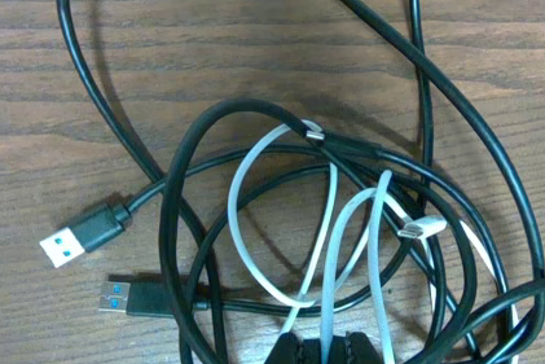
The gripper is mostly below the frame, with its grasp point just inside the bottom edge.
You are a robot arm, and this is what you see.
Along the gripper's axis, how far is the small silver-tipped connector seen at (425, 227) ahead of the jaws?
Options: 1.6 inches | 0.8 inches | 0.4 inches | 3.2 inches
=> 3.2 inches
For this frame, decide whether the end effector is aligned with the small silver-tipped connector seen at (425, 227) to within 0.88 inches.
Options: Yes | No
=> No
